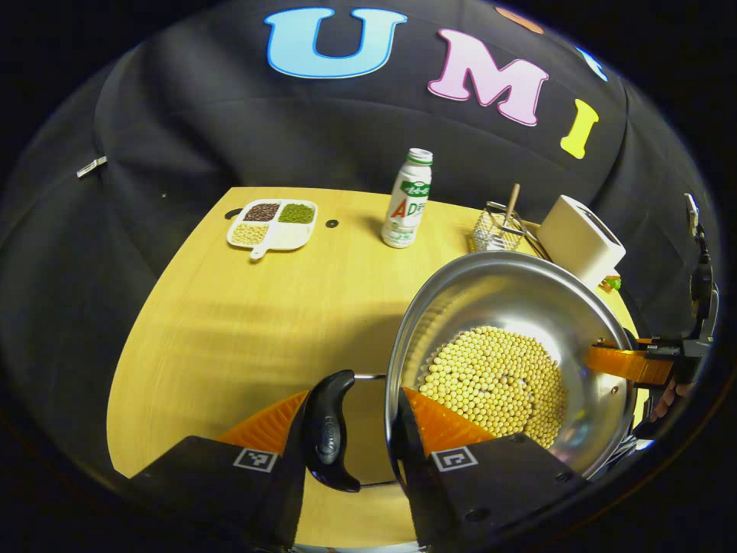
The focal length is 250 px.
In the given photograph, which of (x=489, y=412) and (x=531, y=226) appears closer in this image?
(x=489, y=412)

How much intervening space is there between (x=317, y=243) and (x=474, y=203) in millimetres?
537

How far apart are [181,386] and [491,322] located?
0.378 m

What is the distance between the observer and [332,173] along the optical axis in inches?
23.66

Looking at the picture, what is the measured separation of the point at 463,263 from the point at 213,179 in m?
0.668

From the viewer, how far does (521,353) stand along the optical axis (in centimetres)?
21.1

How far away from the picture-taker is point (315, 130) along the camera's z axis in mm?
496

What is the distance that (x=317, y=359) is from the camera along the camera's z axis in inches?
11.06

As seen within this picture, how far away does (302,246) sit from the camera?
0.424 m

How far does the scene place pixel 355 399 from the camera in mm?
249

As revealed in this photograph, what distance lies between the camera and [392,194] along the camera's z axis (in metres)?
0.393

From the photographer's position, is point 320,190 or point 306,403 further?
point 320,190

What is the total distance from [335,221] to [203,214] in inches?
17.86

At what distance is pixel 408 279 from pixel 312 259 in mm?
164

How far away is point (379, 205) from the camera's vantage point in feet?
1.859

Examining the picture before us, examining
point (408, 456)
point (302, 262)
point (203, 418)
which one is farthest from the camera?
point (302, 262)

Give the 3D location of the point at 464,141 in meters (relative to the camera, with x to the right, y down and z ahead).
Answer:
(0.266, -0.416, 0.540)

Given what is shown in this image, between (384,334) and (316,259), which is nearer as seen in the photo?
(384,334)

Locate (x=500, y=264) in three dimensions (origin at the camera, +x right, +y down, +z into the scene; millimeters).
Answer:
(119, -13, 200)

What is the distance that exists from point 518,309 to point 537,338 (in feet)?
0.172

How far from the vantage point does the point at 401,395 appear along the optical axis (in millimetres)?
121

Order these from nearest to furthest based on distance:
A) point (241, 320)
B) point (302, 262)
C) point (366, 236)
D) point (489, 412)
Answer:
1. point (489, 412)
2. point (241, 320)
3. point (302, 262)
4. point (366, 236)

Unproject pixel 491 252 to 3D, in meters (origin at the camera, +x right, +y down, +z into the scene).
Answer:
(0.110, -0.025, 0.199)
